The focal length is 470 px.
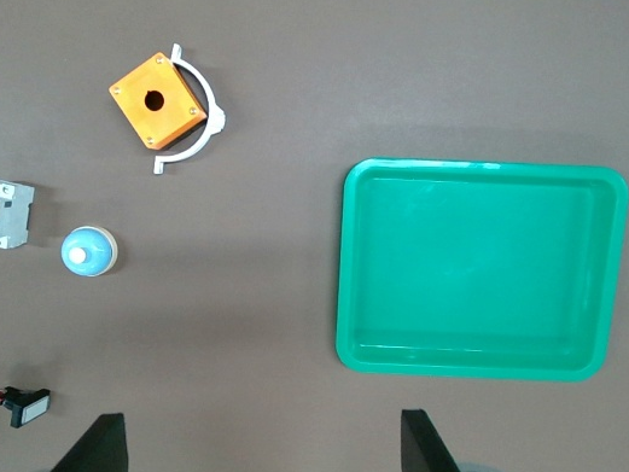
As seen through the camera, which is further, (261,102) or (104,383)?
(104,383)

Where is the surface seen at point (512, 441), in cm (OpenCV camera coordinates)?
(26.4, 27.4, 62.2)

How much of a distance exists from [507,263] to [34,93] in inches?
24.45

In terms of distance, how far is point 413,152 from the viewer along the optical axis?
574 millimetres

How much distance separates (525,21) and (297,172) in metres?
0.317

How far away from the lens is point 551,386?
2.012 feet

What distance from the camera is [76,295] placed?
1.940 feet

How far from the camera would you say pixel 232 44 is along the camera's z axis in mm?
554

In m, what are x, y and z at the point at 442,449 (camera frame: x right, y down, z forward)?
(0.034, 0.056, 0.122)

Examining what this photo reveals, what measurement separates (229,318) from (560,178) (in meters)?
0.434

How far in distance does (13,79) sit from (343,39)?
403mm

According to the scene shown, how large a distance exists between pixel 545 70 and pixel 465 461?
507mm

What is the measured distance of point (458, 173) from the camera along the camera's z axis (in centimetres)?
55.7

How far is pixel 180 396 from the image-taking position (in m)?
0.611

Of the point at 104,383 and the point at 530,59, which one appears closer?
the point at 530,59

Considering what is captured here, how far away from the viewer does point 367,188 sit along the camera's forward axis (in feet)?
1.891

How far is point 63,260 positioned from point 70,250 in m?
0.018

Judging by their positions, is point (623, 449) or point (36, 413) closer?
point (36, 413)

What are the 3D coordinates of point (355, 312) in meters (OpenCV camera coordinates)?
(0.051, 0.097, 0.595)

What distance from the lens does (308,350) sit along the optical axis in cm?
60.4

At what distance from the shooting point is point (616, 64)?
0.563 metres
